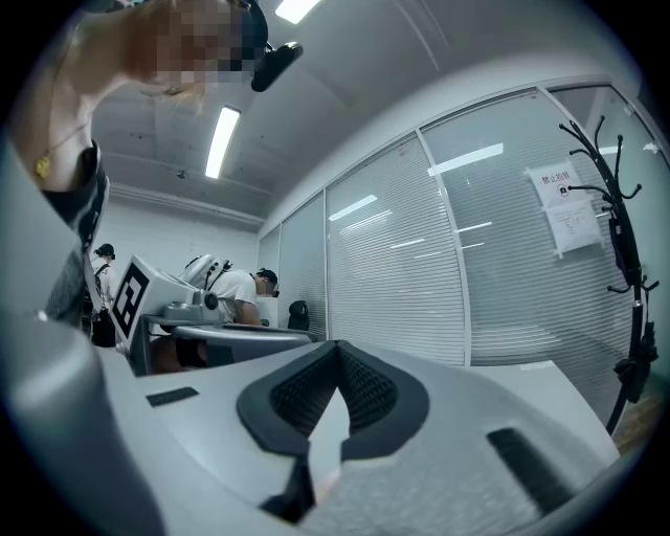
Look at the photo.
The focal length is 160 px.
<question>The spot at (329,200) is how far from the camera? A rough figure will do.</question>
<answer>1.58 m</answer>
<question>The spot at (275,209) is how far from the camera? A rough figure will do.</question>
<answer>2.63 m</answer>
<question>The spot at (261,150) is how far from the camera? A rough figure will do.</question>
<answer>2.21 m</answer>
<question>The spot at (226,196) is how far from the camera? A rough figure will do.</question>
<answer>2.65 m</answer>
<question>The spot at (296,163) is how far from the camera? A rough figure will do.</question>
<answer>2.31 m</answer>
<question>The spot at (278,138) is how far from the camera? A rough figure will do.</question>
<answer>2.06 m</answer>
